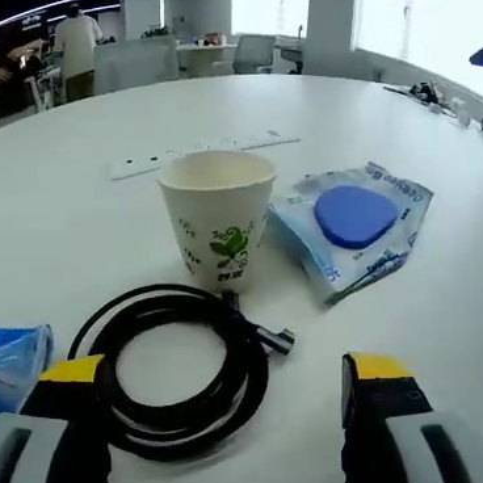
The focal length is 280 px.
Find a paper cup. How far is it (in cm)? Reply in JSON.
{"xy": [215, 190], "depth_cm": 13.7}
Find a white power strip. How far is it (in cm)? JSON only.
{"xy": [131, 167], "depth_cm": 33.5}
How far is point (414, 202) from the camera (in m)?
0.263
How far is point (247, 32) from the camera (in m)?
3.238
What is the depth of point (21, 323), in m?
0.162
